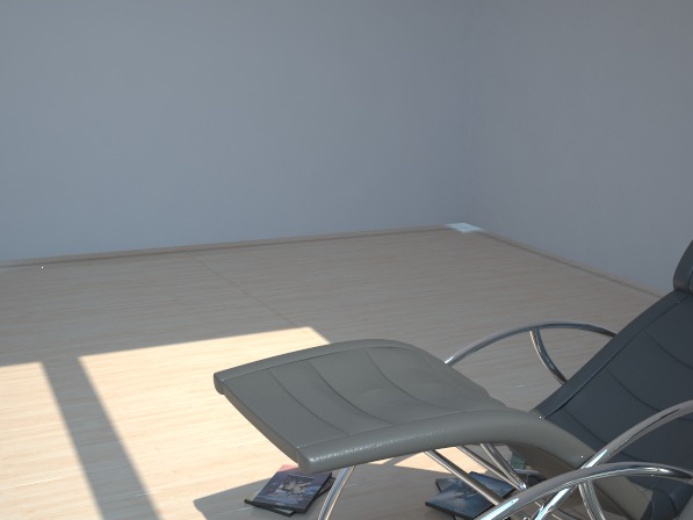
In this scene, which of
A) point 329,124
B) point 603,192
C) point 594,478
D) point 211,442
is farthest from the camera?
point 329,124

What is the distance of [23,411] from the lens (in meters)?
4.33

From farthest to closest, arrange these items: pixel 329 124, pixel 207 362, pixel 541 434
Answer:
pixel 329 124, pixel 207 362, pixel 541 434

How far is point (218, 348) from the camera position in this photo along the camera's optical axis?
5.16 m

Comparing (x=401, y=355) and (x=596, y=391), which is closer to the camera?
(x=401, y=355)

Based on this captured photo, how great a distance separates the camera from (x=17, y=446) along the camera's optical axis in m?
3.99

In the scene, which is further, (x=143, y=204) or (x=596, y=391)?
(x=143, y=204)

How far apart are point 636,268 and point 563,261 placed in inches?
28.8

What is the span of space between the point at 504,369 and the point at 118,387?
1.79 meters

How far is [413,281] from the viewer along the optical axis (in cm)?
652

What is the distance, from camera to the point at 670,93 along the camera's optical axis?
6.06 metres

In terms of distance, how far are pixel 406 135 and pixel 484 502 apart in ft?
15.1

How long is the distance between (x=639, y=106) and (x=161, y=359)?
131 inches

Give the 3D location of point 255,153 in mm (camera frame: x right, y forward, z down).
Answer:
(-633, 7243, -745)

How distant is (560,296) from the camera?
20.5 ft

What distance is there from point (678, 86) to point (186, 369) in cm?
332

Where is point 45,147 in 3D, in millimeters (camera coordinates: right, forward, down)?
(-1894, 6588, -708)

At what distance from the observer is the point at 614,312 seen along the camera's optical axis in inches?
233

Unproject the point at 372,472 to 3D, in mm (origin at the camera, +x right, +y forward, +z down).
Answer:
(95, 3812, 785)

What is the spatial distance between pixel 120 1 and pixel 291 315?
241 centimetres

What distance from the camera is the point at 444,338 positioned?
5394mm

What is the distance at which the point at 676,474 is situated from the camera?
7.97 ft

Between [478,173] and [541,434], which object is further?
[478,173]
